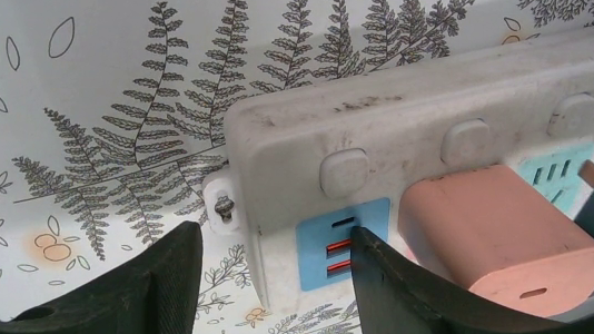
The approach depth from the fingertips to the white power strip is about 13 millimeters.
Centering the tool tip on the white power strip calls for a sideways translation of 36 millimeters right.
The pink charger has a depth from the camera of 125 millimeters.
